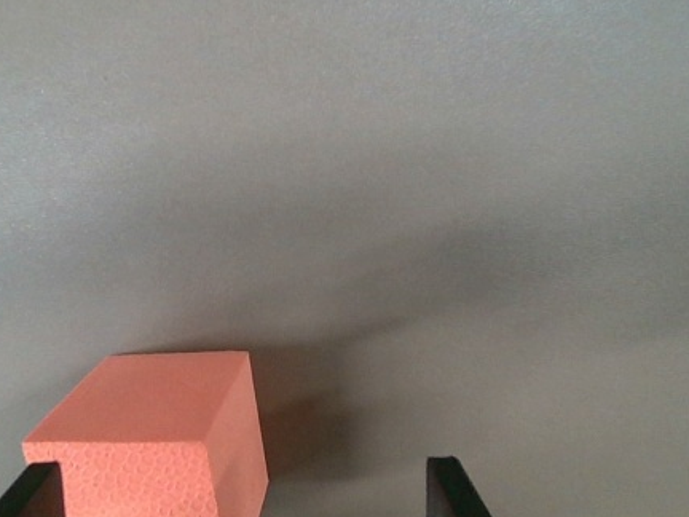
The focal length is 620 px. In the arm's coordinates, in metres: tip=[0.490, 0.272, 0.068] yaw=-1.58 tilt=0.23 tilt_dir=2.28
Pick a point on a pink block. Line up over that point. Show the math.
Pink block: at (153, 439)
Where the gripper would land: (291, 348)
Offset right in the image ≈ -0.032 m
Offset up in the image ≈ -0.004 m
Image right, in the arm's axes = (cos(yaw), sin(yaw)) = (cos(-1.58), sin(-1.58)) = (-0.009, -1.000)
Image up, in the arm's axes = (-sin(yaw), cos(yaw)) = (1.000, -0.009)
Move = offset right × image right + offset up × image up = -0.032 × (-0.009, -1.000) + (-0.004) × (1.000, -0.009) = (-0.004, 0.032) m
New position = tip + move = (0.490, 0.272) + (-0.004, 0.032) = (0.486, 0.304) m
Distance to move = √((-0.004)² + 0.032²) = 0.032 m
Lined up before moving (within 0.02 m)? 0.032 ≥ 0.02, so no
